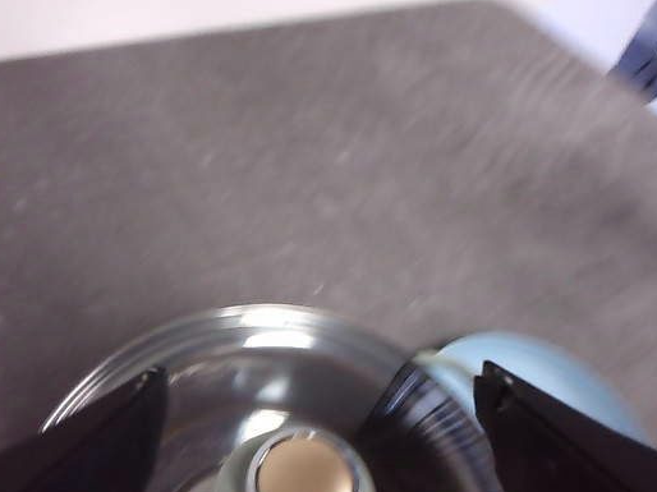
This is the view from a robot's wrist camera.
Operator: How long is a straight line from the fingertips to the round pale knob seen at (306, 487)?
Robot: 11.4 cm
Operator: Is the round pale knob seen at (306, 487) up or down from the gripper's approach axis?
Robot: down
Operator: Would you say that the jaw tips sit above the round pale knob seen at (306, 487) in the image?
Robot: yes
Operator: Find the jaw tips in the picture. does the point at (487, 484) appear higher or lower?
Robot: lower
